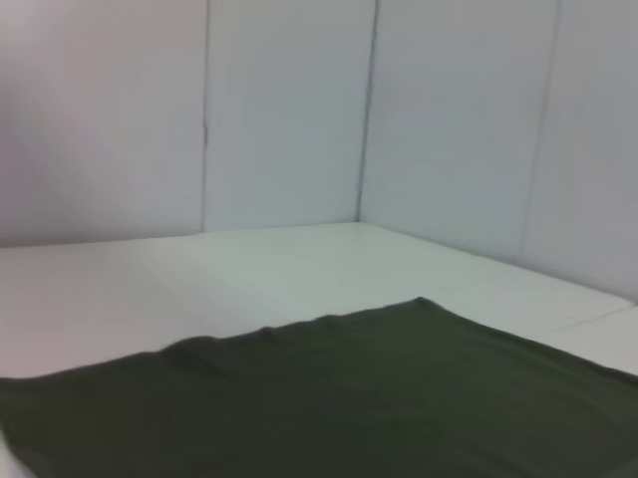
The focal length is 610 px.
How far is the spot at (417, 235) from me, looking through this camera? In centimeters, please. approximately 118.2 cm
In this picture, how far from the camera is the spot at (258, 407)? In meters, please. approximately 0.468 m
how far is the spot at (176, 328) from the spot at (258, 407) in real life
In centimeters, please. approximately 18.2 cm
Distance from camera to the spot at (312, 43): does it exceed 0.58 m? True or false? true
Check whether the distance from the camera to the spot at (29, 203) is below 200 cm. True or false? true
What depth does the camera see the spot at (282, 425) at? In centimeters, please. approximately 44.6 cm
